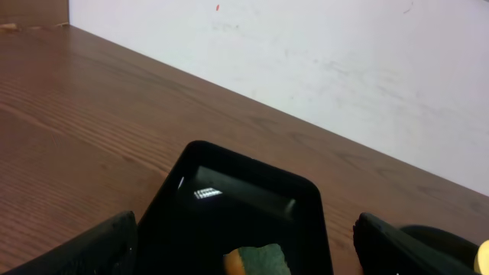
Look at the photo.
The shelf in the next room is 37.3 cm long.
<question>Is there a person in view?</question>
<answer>No, there is no person in view.</answer>
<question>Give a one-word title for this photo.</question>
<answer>Tabletop</answer>
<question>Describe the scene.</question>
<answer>A black tray sits on a brown wooden surface, with a small dark green and orange item in it. A plain white surface rises behind, and another dark object with something yellow is at the right edge. Dark gripper fingers show at the bottom corners.</answer>
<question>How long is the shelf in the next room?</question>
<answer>The shelf in the next room is 37.3 cm long.</answer>
<question>What planar move lines the claw up with the point at (x=258, y=259), no forward motion? Use a full sentence.</question>
<answer>Move the gripper 0.012 meters to the right and 0.133 meters down.</answer>
